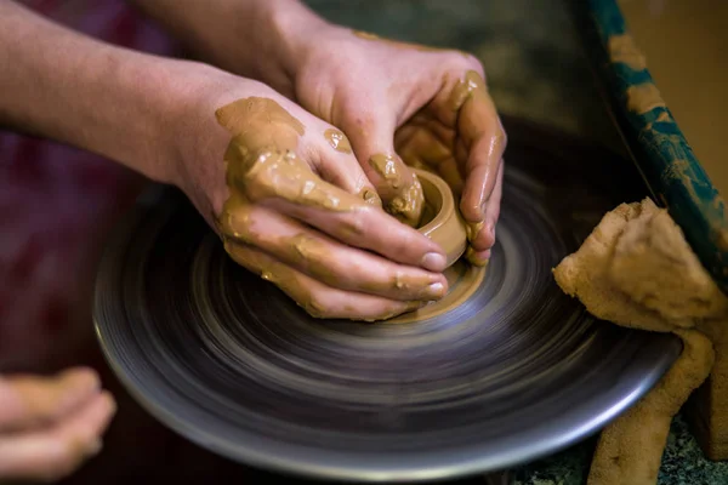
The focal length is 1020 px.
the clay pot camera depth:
0.54 m
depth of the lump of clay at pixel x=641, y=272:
0.49 m
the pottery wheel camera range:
0.51 m
